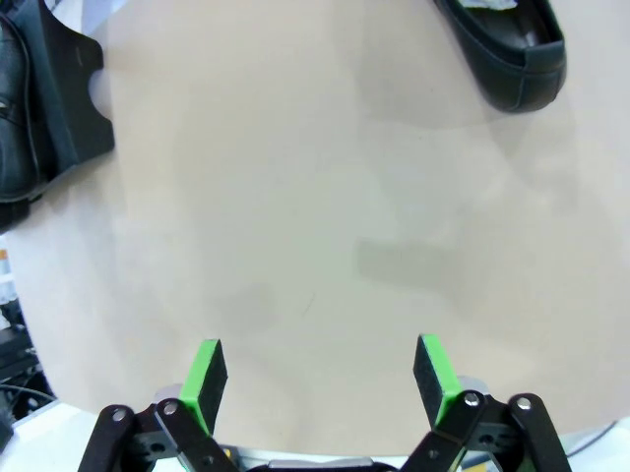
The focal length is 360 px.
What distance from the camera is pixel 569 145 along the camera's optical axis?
22.1 centimetres

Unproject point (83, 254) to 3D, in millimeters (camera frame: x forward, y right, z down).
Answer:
(440, -334, 16)

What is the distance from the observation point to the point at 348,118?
281 mm

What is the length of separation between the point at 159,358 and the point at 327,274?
264mm

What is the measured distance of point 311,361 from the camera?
335 millimetres

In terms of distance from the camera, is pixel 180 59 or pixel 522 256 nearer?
pixel 522 256

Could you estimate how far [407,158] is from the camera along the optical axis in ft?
0.89

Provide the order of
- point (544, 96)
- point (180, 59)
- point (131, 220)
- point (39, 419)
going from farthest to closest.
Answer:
1. point (39, 419)
2. point (131, 220)
3. point (180, 59)
4. point (544, 96)

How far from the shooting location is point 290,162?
12.04 inches

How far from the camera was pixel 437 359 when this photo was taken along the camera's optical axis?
4.37 inches

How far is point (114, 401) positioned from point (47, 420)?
50.47 inches

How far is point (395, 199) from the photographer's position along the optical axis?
0.920ft

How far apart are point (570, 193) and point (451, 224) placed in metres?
0.10

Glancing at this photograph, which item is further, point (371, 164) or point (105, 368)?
point (105, 368)

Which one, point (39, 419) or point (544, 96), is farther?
point (39, 419)

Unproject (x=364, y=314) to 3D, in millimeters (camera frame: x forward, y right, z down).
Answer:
(307, 44, 62)

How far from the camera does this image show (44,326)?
53.8 cm

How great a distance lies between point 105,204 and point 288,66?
0.29m

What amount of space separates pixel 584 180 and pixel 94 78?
1.768ft

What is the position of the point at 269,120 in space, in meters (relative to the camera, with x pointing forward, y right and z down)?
(0.305, -0.041, -0.110)

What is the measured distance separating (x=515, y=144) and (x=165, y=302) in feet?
1.28

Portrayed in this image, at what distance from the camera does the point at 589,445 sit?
33.2cm

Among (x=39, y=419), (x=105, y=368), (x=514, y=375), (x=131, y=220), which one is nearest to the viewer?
(x=514, y=375)
